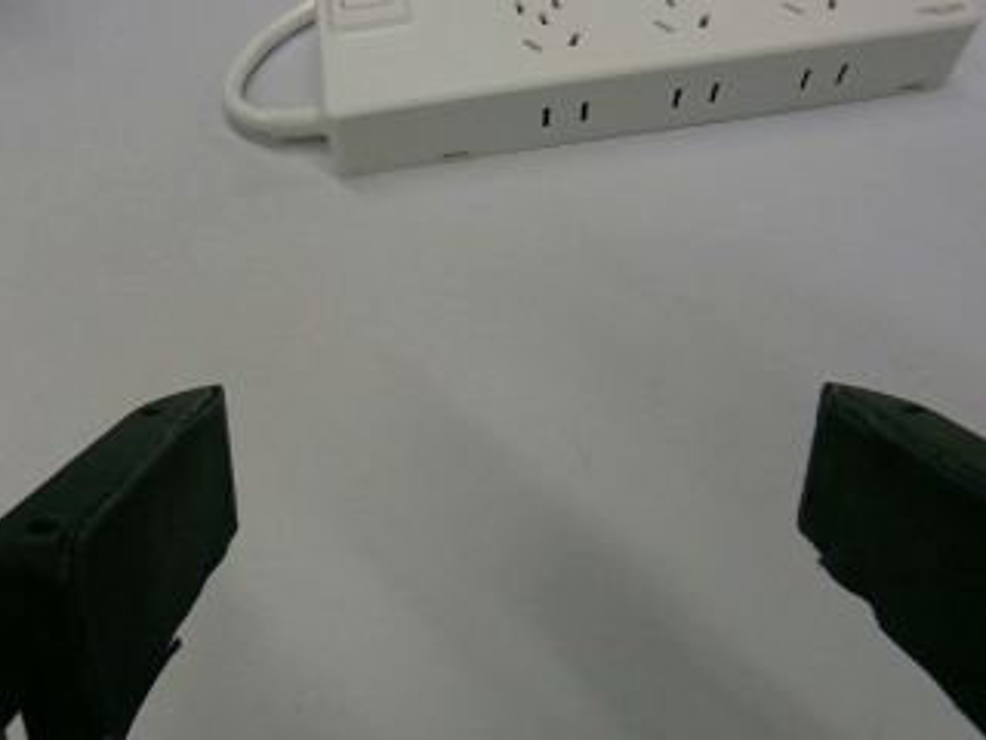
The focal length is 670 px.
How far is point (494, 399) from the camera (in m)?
0.178
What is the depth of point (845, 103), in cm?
23.2
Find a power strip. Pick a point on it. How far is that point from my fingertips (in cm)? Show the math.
Where the fingertips would meet: at (507, 408), depth ≈ 11.2 cm
Power strip: at (636, 69), depth ≈ 21.0 cm
Ahead = object depth − fingertip depth = 21.0 − 11.2 = 9.8 cm
Right of the fingertips ≈ 4.8 cm
Down from the fingertips ≈ -10.1 cm
Straight-line distance = √(ahead² + right² + down²) = √(9.8² + 4.8² + (-10.1)²) = 14.9 cm
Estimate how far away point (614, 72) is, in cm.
21.0
